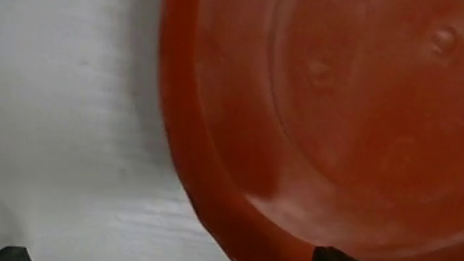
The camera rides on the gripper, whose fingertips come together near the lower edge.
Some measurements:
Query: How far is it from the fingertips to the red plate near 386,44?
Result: 8.6 cm
